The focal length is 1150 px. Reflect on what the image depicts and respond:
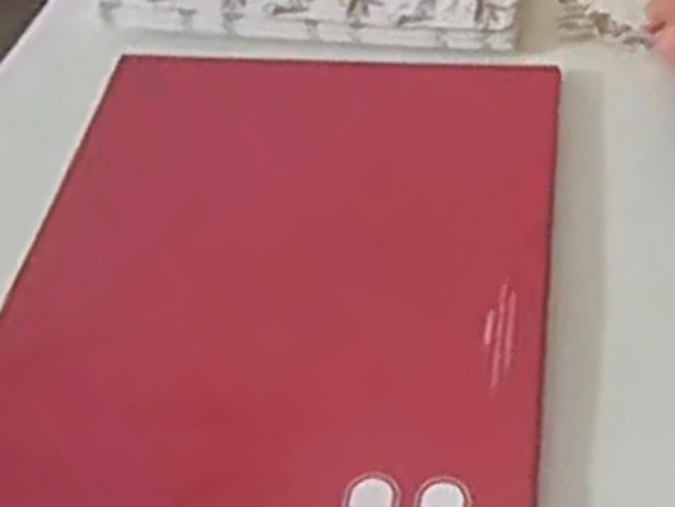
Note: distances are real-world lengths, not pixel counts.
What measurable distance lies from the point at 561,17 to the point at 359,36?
82mm

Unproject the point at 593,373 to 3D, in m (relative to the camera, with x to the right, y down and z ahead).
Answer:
(0.078, 0.037, 0.346)

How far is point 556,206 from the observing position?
1.281 feet

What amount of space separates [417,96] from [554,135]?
0.060m

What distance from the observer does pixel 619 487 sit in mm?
322

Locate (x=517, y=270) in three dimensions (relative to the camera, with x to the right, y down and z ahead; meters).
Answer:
(0.058, 0.005, 0.368)

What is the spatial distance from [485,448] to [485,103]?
15.9 centimetres

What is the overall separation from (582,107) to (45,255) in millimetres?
201

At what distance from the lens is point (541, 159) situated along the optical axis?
0.407 m

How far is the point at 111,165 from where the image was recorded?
0.440m

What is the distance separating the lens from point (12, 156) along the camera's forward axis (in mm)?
445

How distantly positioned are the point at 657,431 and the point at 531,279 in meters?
0.063

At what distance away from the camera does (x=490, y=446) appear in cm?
32.5

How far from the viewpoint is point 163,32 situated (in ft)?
1.554

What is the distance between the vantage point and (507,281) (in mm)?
366

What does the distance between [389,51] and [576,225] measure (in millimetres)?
116

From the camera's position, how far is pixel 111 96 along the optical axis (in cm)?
45.8

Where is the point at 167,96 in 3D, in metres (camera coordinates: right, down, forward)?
(-0.065, -0.061, 0.457)
